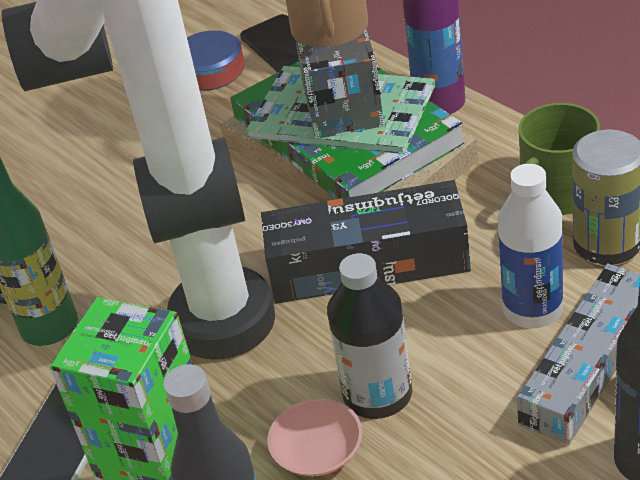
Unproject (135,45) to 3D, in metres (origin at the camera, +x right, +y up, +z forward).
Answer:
(-0.142, 0.150, 1.004)

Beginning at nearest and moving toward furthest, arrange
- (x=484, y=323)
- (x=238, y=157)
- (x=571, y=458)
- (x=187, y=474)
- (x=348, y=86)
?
(x=187, y=474) → (x=571, y=458) → (x=484, y=323) → (x=348, y=86) → (x=238, y=157)

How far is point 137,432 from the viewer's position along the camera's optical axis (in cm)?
98.8

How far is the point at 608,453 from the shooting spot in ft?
3.613

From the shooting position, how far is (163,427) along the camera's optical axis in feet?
3.286

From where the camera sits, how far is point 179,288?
1.272m

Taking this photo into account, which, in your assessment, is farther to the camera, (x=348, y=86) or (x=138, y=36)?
(x=348, y=86)

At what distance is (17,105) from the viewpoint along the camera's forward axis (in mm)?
1606

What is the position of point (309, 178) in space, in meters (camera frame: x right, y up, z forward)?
(-0.011, 0.066, 1.394)

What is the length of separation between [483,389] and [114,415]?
35.6cm

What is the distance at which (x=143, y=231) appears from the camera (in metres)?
1.397

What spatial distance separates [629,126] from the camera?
2420 millimetres

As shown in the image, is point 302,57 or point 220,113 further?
point 220,113

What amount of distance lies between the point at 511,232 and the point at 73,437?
43.6 centimetres

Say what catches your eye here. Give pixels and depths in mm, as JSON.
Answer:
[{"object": "bottle", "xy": [369, 341], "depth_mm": 1096}, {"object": "box", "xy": [341, 87], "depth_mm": 1321}]

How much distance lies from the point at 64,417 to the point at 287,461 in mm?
222

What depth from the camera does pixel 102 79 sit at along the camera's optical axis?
63.89 inches

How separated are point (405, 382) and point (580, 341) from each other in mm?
158
